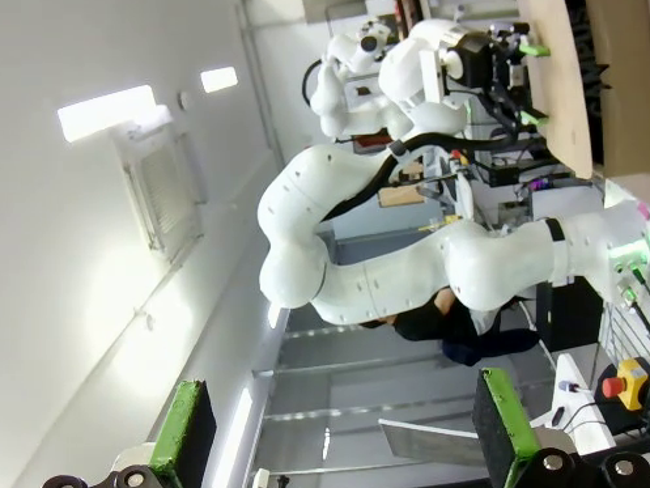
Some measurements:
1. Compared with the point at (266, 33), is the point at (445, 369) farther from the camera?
no
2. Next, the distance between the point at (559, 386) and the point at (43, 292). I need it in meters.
1.89
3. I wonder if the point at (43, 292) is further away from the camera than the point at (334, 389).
no
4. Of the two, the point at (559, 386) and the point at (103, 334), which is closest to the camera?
point at (559, 386)
